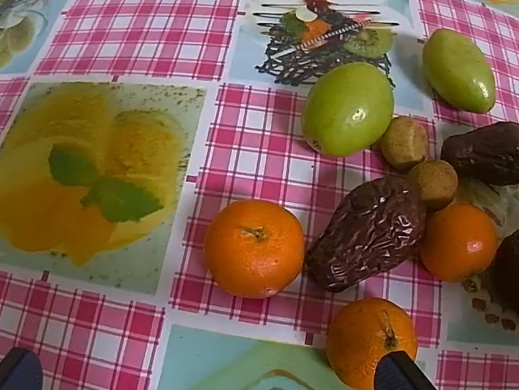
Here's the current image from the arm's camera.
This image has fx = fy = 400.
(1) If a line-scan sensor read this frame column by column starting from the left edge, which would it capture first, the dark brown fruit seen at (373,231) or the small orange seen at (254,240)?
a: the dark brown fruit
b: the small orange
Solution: b
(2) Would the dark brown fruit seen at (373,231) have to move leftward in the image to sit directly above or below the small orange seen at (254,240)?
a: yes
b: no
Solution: a
